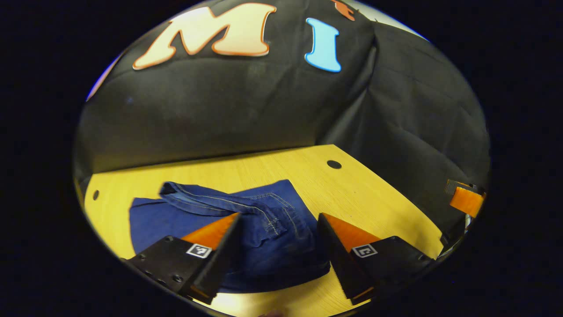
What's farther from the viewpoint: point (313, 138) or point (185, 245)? point (313, 138)
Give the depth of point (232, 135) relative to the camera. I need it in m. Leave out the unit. 0.36
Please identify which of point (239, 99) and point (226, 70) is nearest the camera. point (226, 70)
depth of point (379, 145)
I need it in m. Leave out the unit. 0.57
